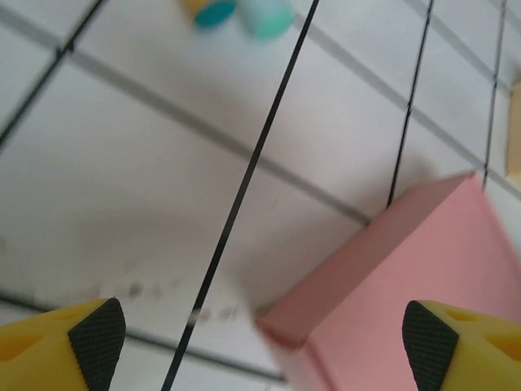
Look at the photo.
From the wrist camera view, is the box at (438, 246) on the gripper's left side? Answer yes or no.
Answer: No.
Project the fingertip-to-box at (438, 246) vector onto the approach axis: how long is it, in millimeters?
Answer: Approx. 73 mm.
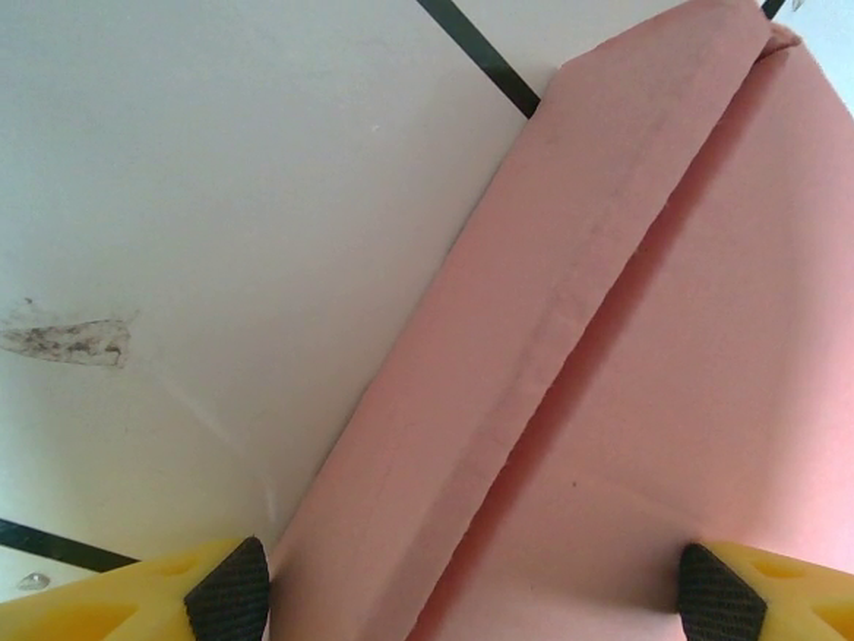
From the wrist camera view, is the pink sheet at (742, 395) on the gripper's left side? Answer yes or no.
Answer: No.
